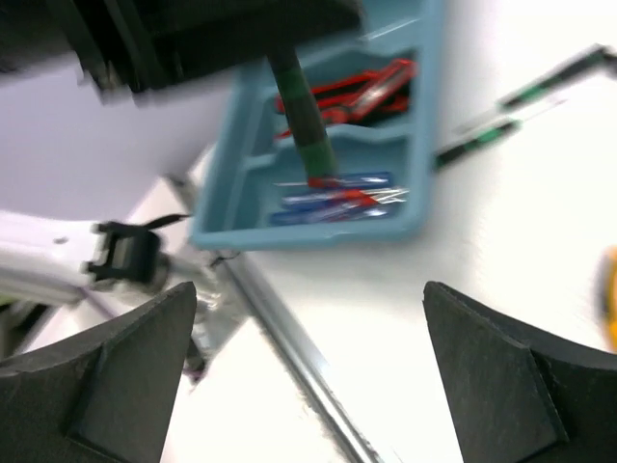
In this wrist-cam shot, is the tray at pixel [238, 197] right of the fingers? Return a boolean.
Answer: false
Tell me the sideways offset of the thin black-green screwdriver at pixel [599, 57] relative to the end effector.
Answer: right by 10.7in
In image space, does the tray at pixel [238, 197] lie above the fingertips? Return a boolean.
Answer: true
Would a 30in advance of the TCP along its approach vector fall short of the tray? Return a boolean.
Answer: false
